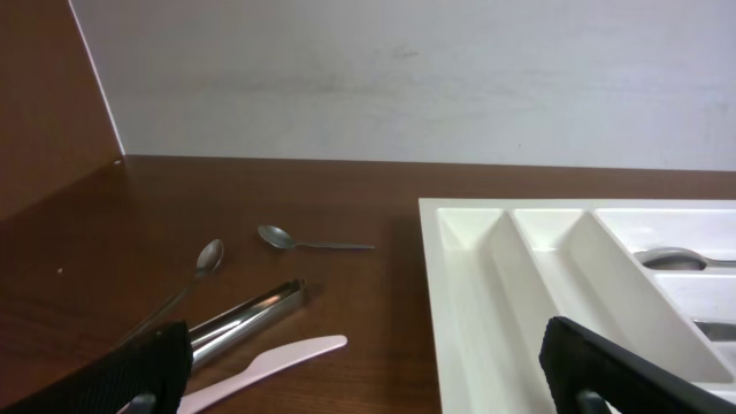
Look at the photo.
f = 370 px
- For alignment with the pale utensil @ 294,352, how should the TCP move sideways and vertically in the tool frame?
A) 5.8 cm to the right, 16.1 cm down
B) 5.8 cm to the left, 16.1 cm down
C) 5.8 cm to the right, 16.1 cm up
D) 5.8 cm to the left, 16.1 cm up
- B)
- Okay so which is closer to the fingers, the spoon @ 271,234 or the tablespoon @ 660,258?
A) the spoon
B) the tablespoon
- A)
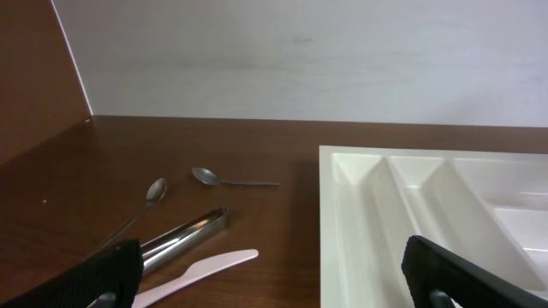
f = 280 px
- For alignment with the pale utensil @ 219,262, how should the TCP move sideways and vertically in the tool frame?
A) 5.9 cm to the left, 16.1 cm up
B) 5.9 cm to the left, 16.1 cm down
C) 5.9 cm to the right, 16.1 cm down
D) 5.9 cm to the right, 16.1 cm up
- B)
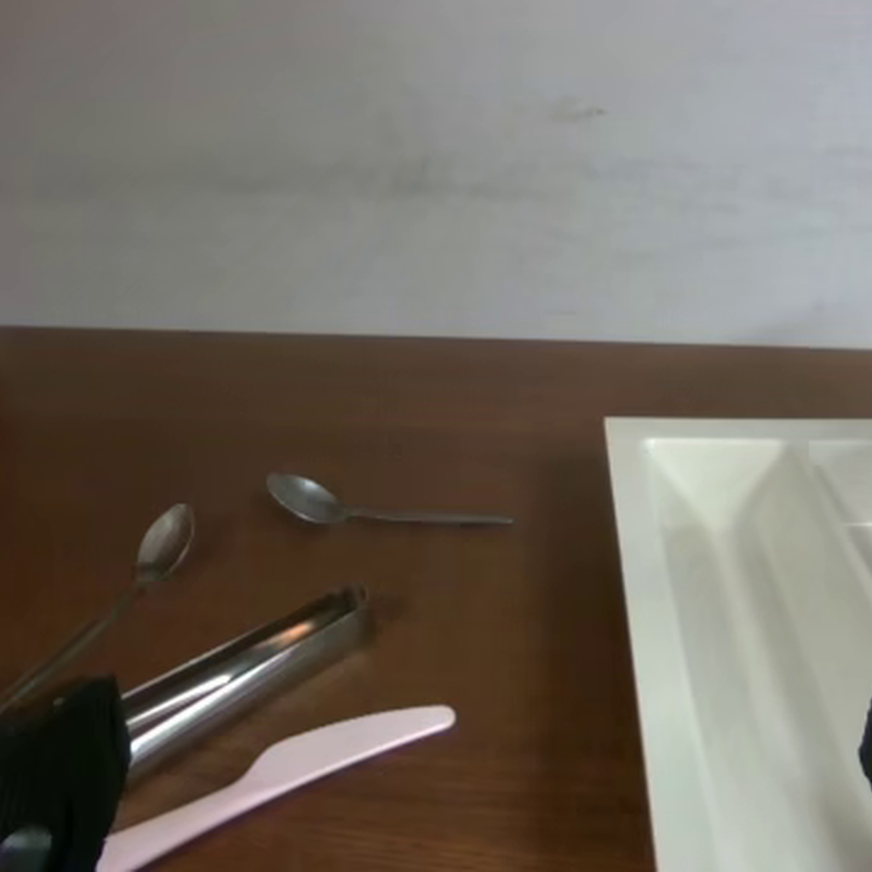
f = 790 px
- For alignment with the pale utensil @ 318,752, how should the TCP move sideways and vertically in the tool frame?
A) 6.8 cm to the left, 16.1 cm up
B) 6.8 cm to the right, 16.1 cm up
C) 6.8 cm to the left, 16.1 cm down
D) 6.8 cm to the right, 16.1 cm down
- C)
